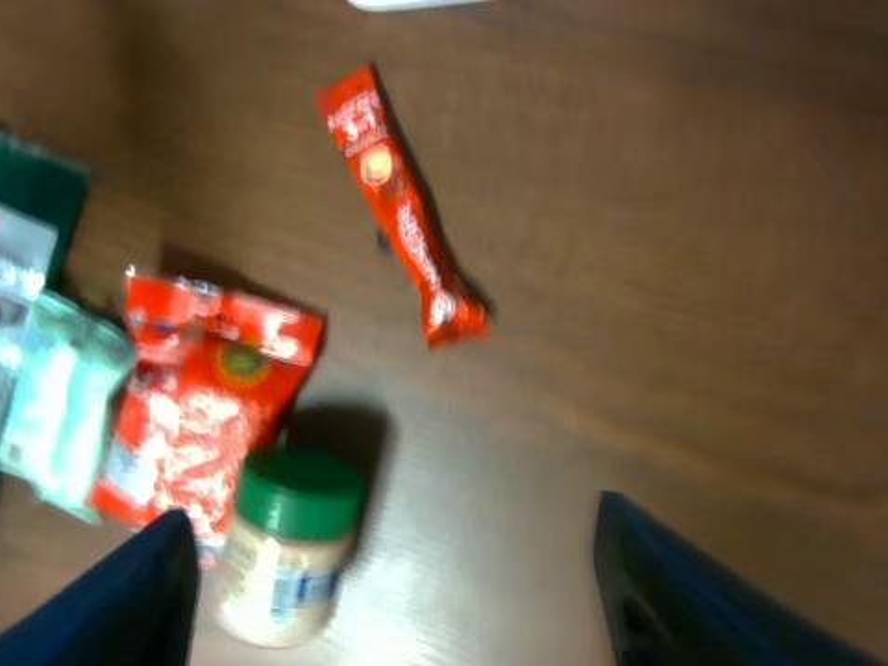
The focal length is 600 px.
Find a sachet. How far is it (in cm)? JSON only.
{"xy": [402, 204], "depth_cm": 31.3}
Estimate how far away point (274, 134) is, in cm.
33.9
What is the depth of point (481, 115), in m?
0.313
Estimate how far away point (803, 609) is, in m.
0.303
